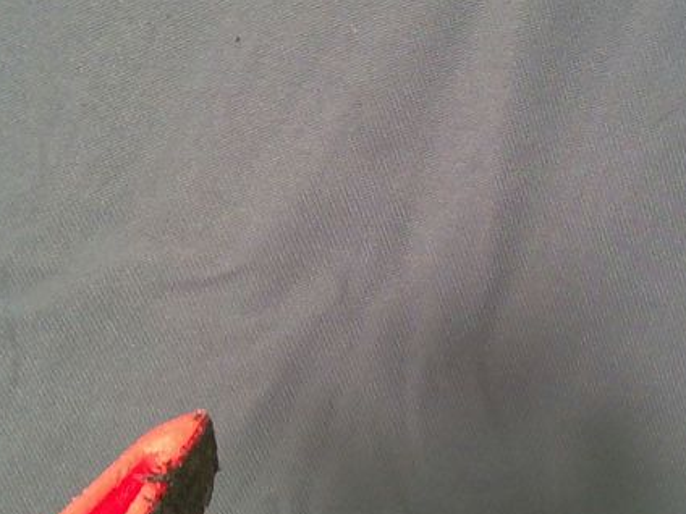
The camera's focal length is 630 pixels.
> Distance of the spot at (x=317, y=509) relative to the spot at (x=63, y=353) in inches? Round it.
3
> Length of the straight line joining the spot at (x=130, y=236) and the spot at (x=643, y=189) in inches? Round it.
5
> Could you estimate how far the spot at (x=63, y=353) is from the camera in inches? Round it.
7
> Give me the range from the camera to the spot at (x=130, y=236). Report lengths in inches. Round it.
7
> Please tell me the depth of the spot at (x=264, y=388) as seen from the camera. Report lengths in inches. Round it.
7
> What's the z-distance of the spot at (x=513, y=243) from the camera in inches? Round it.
6
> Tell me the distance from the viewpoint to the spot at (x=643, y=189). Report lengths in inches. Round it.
6
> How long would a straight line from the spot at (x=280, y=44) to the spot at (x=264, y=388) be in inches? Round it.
4
